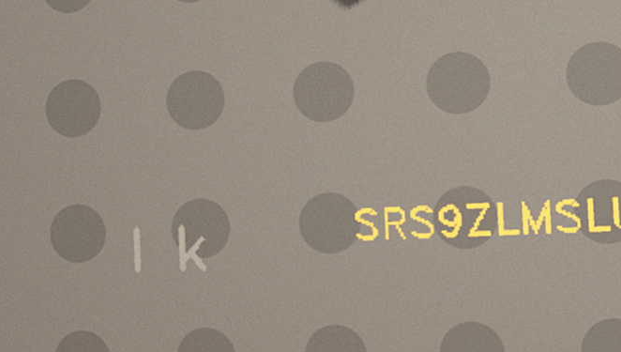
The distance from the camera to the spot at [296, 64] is 12.1 cm.
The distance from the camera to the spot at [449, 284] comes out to 11.7 cm.
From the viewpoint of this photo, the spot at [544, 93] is 11.8 cm away.
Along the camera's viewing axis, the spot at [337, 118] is 12.0 cm out.
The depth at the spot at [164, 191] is 12.2 cm.
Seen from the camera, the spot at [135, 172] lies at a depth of 12.2 cm.
